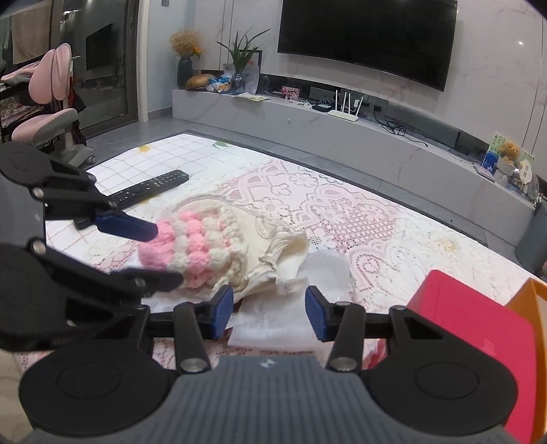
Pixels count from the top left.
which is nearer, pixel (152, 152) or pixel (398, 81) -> pixel (152, 152)
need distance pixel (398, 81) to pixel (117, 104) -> approx. 7.9 ft
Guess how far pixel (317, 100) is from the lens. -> approx. 5.5 ft
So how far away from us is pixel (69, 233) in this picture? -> approx. 1.0 ft
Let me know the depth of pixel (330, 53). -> approx. 4.4 ft
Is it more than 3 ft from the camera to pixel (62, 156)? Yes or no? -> yes
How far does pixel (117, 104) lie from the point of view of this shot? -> approx. 6.2 ft
